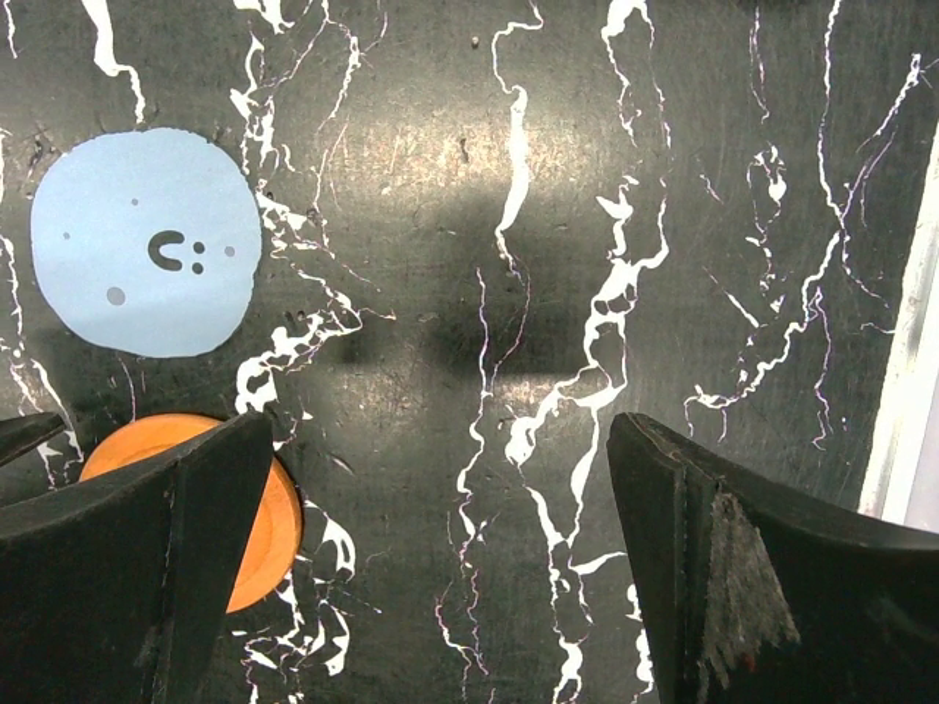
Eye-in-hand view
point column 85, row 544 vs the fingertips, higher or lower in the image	lower
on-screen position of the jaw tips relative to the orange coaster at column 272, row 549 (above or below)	above
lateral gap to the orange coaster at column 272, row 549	0.07 metres left
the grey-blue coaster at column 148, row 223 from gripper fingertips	0.14 metres
